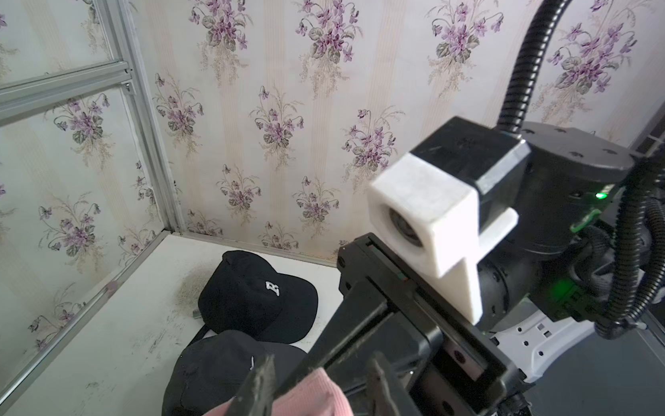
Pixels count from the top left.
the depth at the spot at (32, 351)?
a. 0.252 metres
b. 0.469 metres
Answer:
b.
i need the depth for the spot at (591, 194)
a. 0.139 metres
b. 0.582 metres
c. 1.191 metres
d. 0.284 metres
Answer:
a.
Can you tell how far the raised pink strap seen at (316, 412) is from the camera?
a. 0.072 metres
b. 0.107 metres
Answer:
b.
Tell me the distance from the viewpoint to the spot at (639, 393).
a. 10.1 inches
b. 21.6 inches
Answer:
b.
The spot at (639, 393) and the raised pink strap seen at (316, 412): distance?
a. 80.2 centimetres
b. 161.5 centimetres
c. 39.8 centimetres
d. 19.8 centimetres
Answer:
a.
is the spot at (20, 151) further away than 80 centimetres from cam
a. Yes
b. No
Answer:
b.
